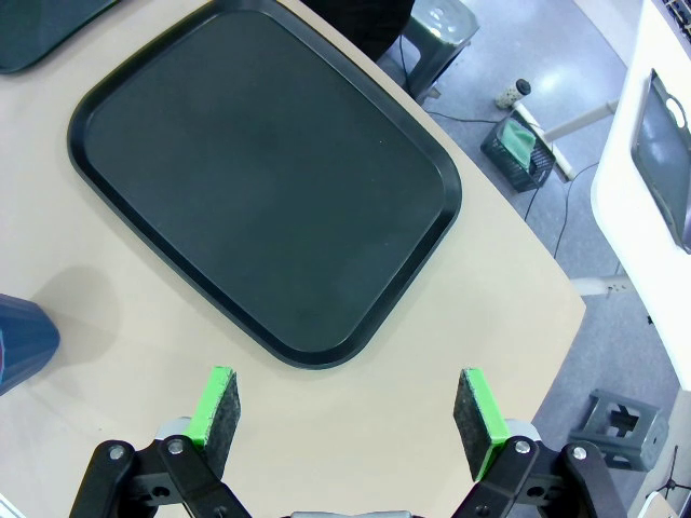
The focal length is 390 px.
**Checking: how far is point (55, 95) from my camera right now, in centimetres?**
28 cm

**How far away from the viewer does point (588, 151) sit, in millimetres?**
1857 mm

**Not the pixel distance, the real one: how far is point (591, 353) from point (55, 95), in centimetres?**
217 cm

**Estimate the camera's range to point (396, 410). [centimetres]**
36 cm

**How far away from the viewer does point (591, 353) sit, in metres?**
1.69 m

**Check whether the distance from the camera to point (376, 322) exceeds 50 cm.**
no

